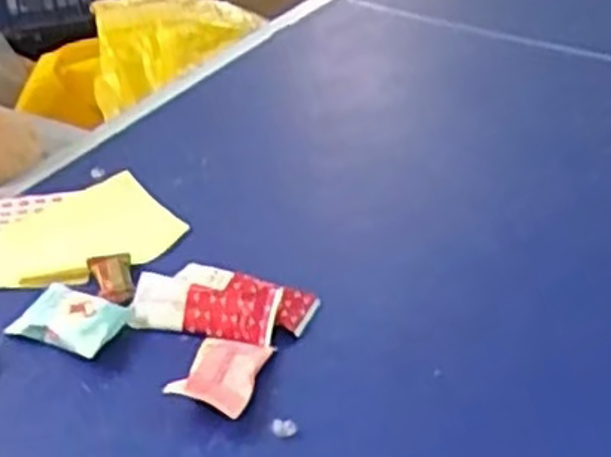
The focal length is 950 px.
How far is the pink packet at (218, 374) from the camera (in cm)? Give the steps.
Edge pixels: (164, 386), (240, 416)
Real size ≈ 4.6 cm
Size in pixels = sqrt((240 - 164)^2 + (416 - 386)^2) = 82 px
Depth = focal length * real size / size in pixels = 950 * 4.6 / 82 = 53.3 cm
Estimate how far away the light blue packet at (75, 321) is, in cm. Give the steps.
Edge pixels: (4, 332), (130, 312)
Real size ≈ 7.8 cm
Size in pixels = sqrt((130 - 4)^2 + (332 - 312)^2) = 128 px
Depth = focal length * real size / size in pixels = 950 * 7.8 / 128 = 57.9 cm
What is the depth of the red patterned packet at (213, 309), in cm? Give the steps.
Edge pixels: (135, 290), (315, 314)
Real size ≈ 11.2 cm
Size in pixels = sqrt((315 - 135)^2 + (314 - 290)^2) = 182 px
Depth = focal length * real size / size in pixels = 950 * 11.2 / 182 = 58.5 cm
